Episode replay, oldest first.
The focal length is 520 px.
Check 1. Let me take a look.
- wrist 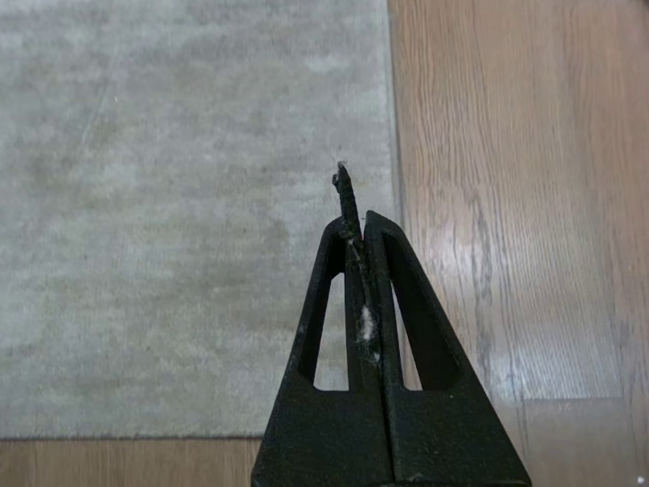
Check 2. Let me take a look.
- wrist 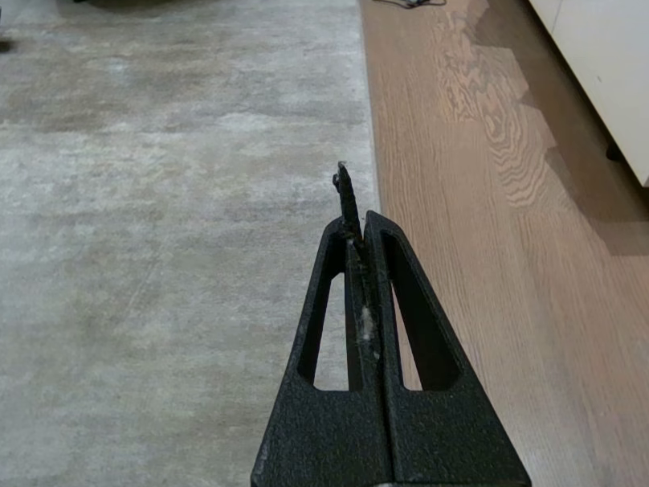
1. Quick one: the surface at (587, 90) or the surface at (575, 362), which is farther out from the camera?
The surface at (587, 90), I'd say.
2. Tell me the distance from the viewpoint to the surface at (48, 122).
Its depth is about 1324 mm.
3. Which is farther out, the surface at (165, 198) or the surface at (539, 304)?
Looks like the surface at (165, 198).
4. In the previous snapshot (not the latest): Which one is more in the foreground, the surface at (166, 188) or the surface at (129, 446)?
Closer: the surface at (129, 446)
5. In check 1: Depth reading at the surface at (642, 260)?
It's about 706 mm away.
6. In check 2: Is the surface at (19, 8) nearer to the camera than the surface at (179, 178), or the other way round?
The surface at (179, 178) is nearer.
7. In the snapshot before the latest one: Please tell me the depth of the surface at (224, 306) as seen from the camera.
Maybe 696 mm.
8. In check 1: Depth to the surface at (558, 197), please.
Somewhere near 739 mm.
